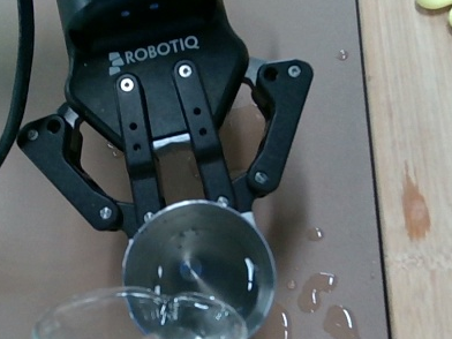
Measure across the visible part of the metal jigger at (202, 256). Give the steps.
True size ≈ 4.9 cm
Edge pixels: (139, 231), (274, 285)
Apparent size = √((274 − 139)² + (285 − 231)²) = 145 px
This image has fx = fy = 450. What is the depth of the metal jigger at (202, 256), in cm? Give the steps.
Distance = focal length × true size / apparent size = 450 × 4.9 / 145 = 15.2 cm
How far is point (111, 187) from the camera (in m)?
0.339
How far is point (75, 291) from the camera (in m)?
0.320
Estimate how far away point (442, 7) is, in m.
0.258
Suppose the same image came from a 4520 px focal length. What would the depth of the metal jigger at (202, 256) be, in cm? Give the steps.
Distance = focal length × true size / apparent size = 4520 × 4.9 / 145 = 152.7 cm
